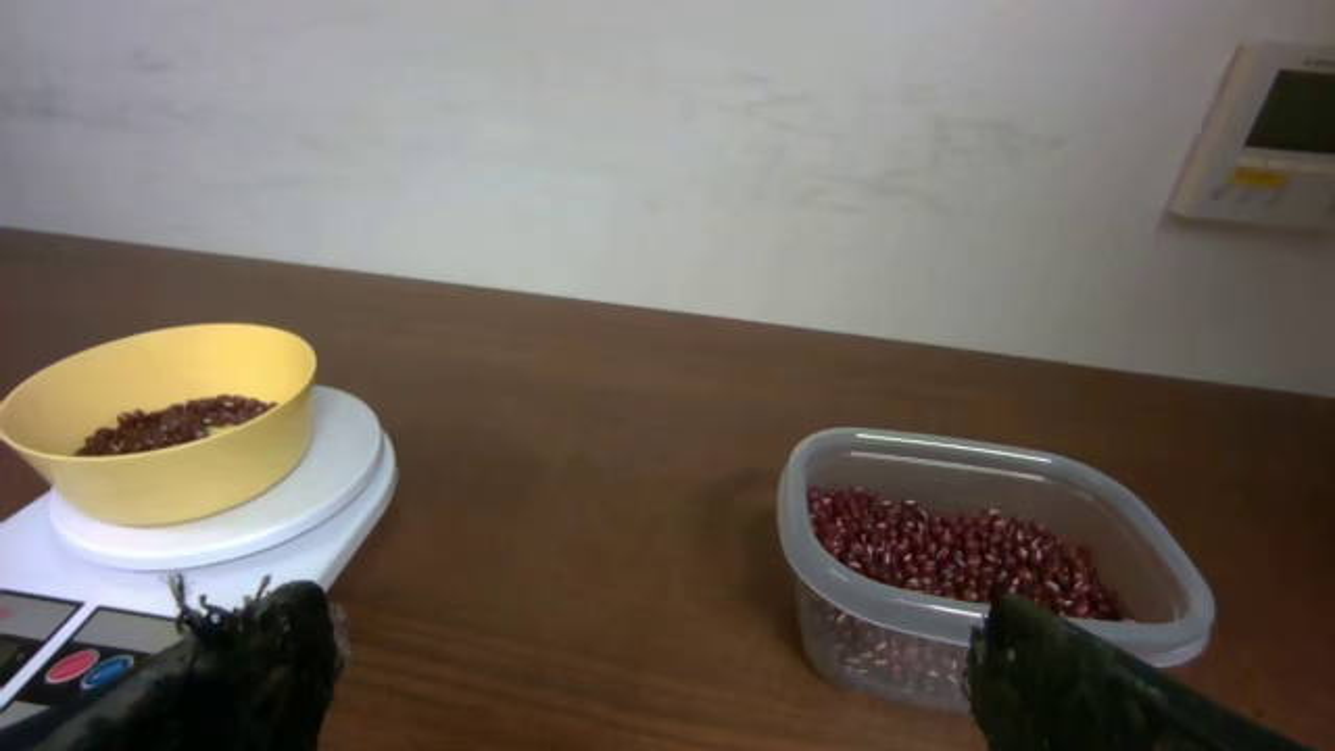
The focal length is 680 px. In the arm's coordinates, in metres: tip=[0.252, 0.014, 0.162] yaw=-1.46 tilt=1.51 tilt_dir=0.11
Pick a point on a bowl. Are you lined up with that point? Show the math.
Bowl: pixel (159, 368)
Spot straight below the gripper: below the picture
Offset right in the picture ≈ -0.253 m
Offset up in the picture ≈ 0.234 m
Picture right, in the arm's axes = (cos(yaw), sin(yaw)) = (cos(-1.46), sin(-1.46)) = (0.111, -0.994)
Picture up, in the arm's axes = (-sin(yaw), cos(yaw)) = (0.994, 0.111)
Move = offset right · picture right + offset up · picture up = -0.253 · (0.111, -0.994) + 0.234 · (0.994, 0.111) = (0.205, 0.277) m
Goal = tip + move = (0.252, 0.014) + (0.205, 0.277) = (0.457, 0.291) m
Distance to move = √(0.205² + 0.277²) = 0.345 m
Lined up (within 0.02 m)? 0.345 ≥ 0.02, so no
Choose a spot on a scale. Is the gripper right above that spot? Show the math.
Scale: pixel (86, 566)
Spot straight below the gripper: below the picture
Offset right in the picture ≈ -0.237 m
Offset up in the picture ≈ 0.143 m
Picture right, in the arm's axes = (cos(yaw), sin(yaw)) = (cos(-1.46), sin(-1.46)) = (0.111, -0.994)
Picture up, in the arm's axes = (-sin(yaw), cos(yaw)) = (0.994, 0.111)
Move = offset right · picture right + offset up · picture up = -0.237 · (0.111, -0.994) + 0.143 · (0.994, 0.111) = (0.116, 0.251) m
Goal = tip + move = (0.252, 0.014) + (0.116, 0.251) = (0.368, 0.265) m
Distance to move = √(0.116² + 0.251²) = 0.277 m
Lined up (within 0.02 m)? 0.277 ≥ 0.02, so no
